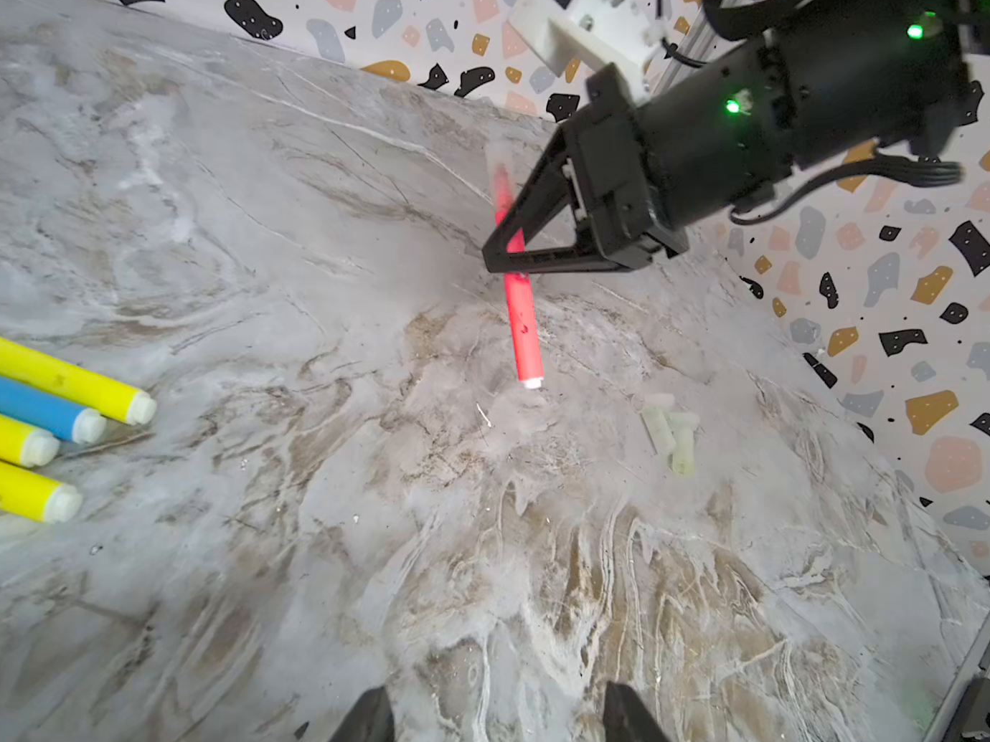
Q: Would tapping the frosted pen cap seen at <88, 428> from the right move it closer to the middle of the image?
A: No.
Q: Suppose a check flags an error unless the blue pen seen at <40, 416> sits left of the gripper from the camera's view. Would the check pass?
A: Yes.
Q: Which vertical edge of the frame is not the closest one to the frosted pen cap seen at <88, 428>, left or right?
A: Right.
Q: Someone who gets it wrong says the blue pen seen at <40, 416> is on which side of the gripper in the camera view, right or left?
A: Right.
